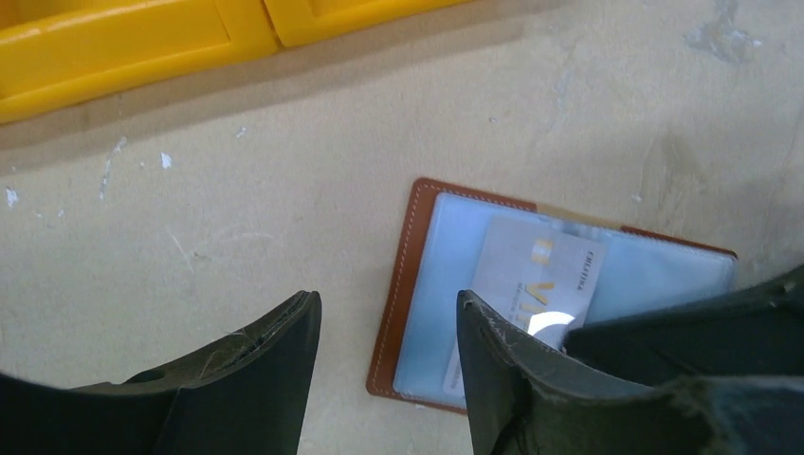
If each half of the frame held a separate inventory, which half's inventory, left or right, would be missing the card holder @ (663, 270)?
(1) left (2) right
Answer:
(1) left
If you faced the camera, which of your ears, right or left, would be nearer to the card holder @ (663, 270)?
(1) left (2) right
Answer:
(1) left
